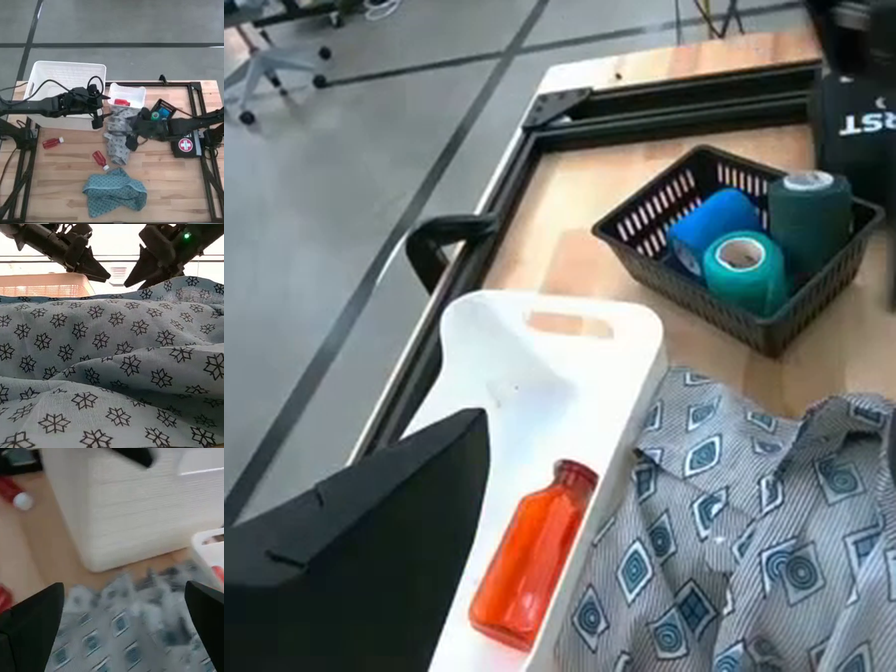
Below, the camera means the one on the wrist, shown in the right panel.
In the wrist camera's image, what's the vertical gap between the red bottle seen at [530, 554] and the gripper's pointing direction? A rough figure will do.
153 millimetres down
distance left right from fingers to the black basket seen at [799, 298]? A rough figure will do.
80 millimetres right
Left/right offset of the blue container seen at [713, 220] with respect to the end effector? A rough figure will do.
39 millimetres right
